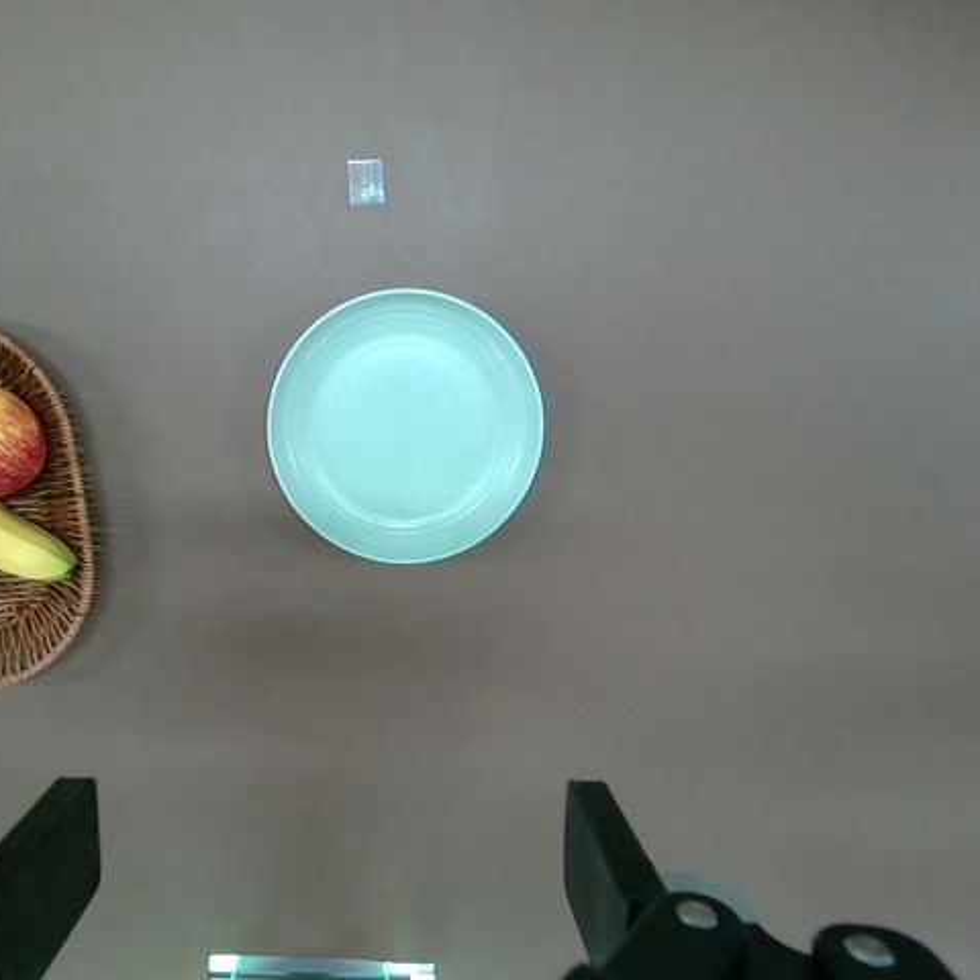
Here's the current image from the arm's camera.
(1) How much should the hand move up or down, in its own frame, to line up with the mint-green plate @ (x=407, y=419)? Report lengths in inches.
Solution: The up/down offset of the mint-green plate from the tool axis, in the gripper's frame, is 3.3 inches up.
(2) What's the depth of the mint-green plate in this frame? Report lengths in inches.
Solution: Measured from the camera, the mint-green plate is 23.0 inches away.
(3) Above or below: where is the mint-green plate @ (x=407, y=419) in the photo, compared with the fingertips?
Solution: The mint-green plate @ (x=407, y=419) appears above the fingertips in the photo.
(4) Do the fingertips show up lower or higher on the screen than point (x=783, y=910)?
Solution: The fingertips are higher in the frame.
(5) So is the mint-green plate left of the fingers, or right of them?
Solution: To grasp the mint-green plate, the jaws have to slide right.
